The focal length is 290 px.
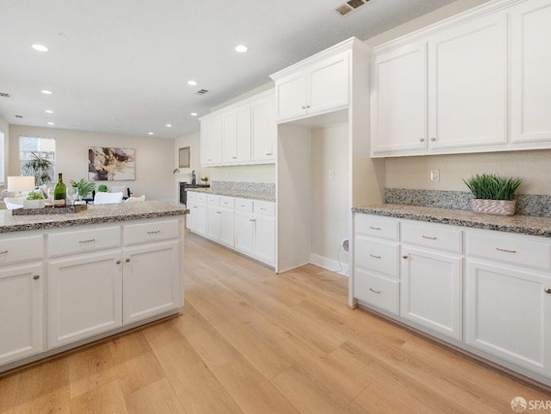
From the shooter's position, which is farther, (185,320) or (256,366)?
(185,320)

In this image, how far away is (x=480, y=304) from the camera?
72.6 inches

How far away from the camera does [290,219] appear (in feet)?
11.9

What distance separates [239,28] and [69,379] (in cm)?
307

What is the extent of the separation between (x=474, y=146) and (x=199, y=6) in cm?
242

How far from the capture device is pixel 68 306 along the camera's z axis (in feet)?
5.92

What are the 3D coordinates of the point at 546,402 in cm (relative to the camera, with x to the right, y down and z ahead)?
(142, 102, 156)

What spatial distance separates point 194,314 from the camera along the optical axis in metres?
2.45

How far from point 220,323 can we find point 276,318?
465 millimetres

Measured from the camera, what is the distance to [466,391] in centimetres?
162

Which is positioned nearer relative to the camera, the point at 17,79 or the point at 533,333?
the point at 533,333

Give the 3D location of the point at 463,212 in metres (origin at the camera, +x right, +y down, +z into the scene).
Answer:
(1.42, 0.04, 2.24)

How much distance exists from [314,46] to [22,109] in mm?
6316

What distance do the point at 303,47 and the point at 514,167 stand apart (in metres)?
2.29

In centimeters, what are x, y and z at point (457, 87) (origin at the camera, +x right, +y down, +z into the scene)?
(134, -88, 217)

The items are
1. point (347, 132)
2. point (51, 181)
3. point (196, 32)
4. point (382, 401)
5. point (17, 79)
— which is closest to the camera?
point (382, 401)

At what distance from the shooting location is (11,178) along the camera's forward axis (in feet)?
16.9

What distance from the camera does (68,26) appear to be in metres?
2.68

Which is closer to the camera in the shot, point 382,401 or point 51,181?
point 382,401

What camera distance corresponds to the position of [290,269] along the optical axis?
3.64 metres

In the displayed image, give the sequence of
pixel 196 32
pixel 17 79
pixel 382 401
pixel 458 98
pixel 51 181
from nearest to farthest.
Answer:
1. pixel 382 401
2. pixel 458 98
3. pixel 196 32
4. pixel 17 79
5. pixel 51 181

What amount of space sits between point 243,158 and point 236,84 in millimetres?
1141

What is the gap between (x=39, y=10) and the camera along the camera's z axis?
2.41 metres
